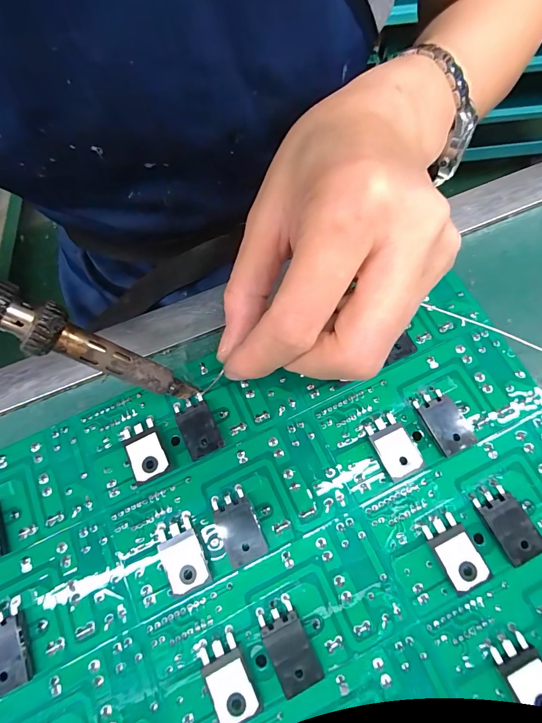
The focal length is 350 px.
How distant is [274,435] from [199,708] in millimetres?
99

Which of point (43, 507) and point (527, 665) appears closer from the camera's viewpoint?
point (527, 665)

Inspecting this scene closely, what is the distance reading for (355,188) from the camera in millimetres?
95

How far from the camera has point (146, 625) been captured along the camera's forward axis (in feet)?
0.440

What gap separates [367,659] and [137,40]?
0.801 ft

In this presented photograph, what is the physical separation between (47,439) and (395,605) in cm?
15.9

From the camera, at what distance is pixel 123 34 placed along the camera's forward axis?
0.129m

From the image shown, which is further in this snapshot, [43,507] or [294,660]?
[43,507]

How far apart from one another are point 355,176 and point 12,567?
0.188m

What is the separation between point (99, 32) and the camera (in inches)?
4.93

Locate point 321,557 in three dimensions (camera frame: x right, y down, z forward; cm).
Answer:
(2.0, 7.7, 13.9)

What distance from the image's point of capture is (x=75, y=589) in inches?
5.43

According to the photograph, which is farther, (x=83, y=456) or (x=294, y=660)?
(x=83, y=456)

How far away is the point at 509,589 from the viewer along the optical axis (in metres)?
0.133

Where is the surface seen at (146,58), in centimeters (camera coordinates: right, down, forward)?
(-4.9, -11.8, 13.8)

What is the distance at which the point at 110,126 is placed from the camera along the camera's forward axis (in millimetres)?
157

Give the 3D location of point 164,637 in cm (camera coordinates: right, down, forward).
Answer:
(-4.0, 10.4, 13.3)

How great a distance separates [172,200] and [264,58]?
0.094 metres

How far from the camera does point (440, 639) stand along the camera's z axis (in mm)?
130

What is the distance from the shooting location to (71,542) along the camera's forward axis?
14.3cm

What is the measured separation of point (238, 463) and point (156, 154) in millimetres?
158
